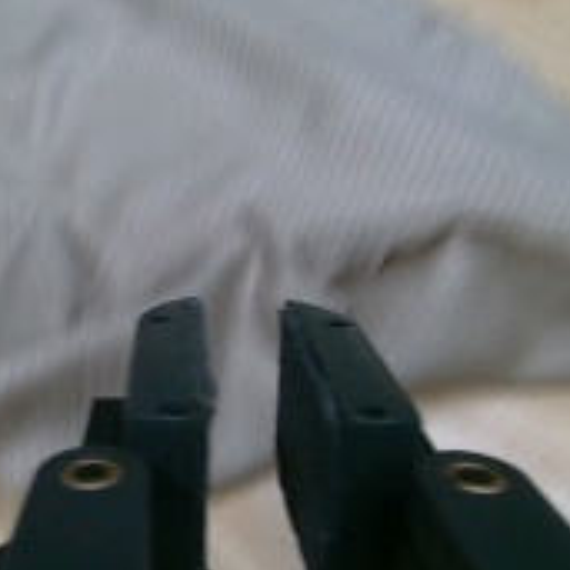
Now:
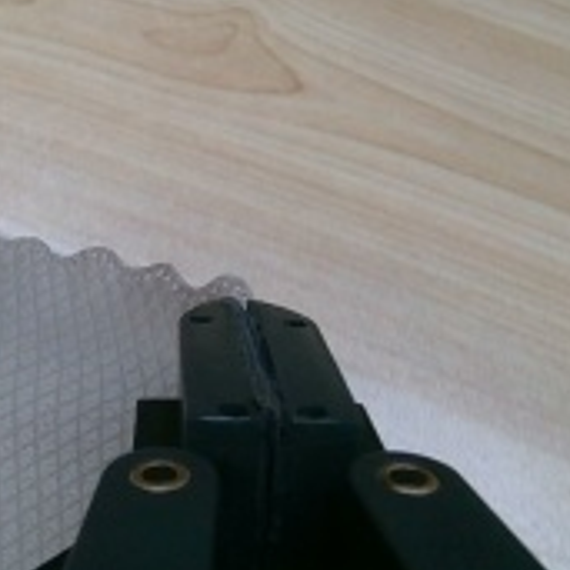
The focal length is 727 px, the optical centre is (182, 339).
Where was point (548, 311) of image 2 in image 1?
out of view
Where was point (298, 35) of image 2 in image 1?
out of view
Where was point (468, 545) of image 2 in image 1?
on the gripper
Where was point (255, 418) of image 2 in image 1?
on the gripper
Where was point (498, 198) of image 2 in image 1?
out of view
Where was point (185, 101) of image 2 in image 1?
out of view
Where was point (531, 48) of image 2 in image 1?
out of view
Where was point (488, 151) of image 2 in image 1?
out of view
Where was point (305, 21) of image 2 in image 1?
out of view
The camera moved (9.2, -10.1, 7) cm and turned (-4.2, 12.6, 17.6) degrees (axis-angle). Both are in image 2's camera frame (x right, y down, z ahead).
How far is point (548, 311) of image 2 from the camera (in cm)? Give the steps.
In image 1: out of view, so can't triangulate
Depth by eye ~ 14.3 cm
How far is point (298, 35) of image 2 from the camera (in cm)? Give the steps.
In image 1: out of view, so can't triangulate
Depth by eye ~ 17.0 cm
